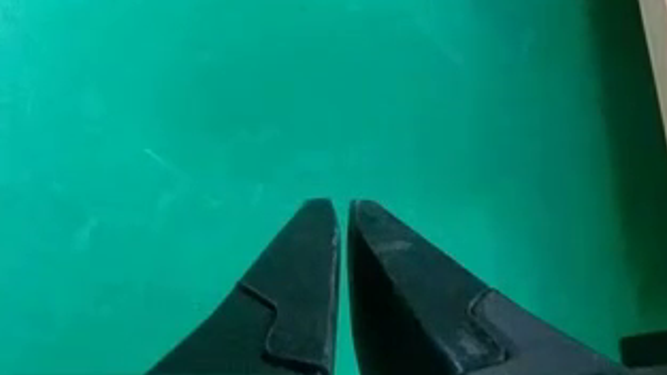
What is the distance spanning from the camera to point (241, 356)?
6.3 cm

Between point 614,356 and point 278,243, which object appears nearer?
point 278,243

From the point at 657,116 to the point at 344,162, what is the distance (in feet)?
0.52

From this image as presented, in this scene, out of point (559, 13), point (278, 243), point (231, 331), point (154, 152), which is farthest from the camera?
point (559, 13)

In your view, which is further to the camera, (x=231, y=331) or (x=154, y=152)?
(x=154, y=152)

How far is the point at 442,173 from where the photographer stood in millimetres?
242

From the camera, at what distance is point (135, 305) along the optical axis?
182 mm

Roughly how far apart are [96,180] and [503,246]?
137mm

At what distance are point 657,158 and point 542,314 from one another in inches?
3.91

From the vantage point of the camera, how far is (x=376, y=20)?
0.25 meters

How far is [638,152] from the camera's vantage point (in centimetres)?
29.1

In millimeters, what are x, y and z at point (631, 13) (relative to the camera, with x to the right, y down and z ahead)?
(136, -80, 320)

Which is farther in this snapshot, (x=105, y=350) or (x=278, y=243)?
(x=105, y=350)

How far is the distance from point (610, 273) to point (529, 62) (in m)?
0.09

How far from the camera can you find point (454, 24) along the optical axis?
0.885 feet

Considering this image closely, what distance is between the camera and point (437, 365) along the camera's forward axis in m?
0.07

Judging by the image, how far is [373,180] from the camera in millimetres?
228

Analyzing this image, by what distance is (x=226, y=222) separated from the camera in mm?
201

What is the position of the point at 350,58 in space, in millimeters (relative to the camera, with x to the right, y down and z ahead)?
(6, -45, 241)

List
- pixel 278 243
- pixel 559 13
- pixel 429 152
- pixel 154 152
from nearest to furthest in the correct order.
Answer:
pixel 278 243 < pixel 154 152 < pixel 429 152 < pixel 559 13

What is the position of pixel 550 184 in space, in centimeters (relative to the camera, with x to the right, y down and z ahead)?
(8.0, -0.2, 26.3)
